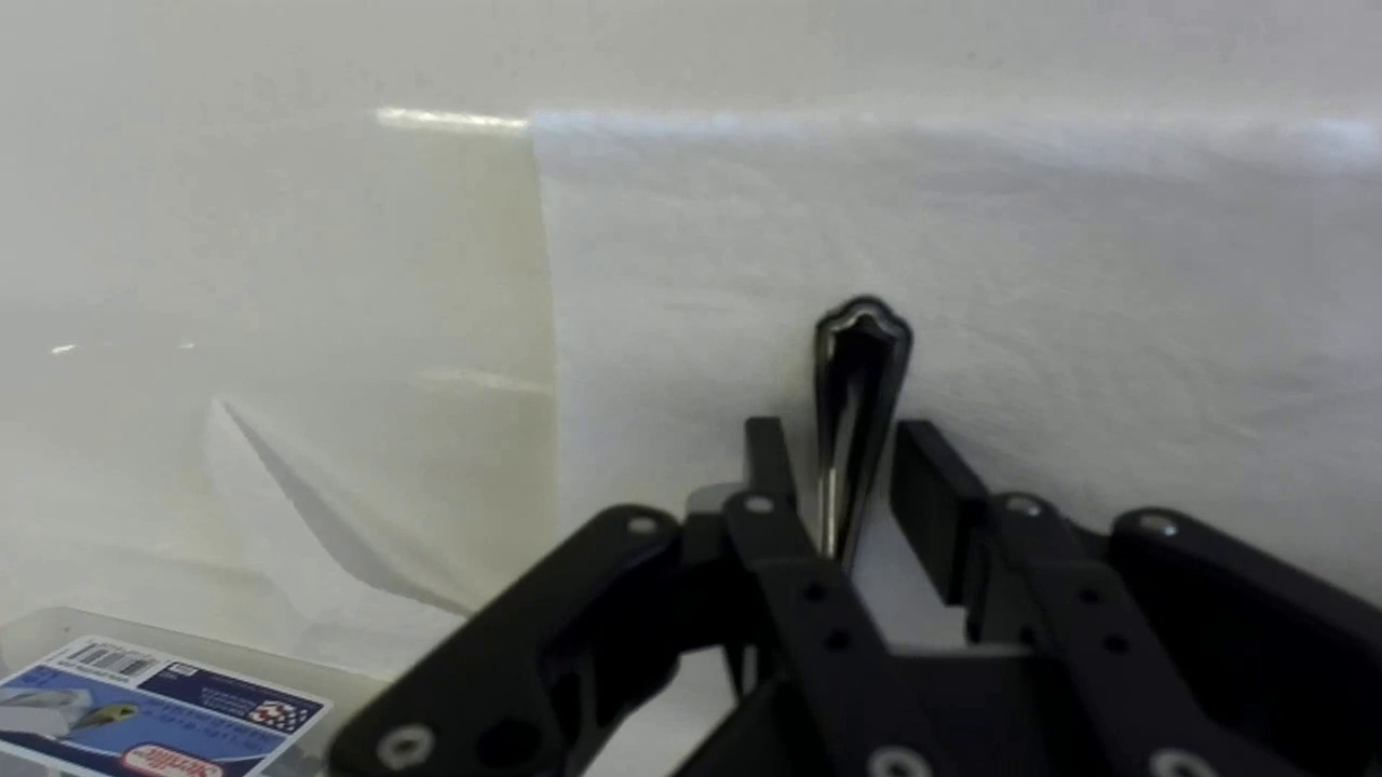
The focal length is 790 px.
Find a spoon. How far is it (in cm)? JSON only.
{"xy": [858, 400], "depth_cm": 15.7}
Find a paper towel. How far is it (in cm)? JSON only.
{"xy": [669, 282], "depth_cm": 16.5}
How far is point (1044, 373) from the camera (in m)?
0.154
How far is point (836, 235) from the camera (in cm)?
15.4
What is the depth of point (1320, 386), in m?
0.143
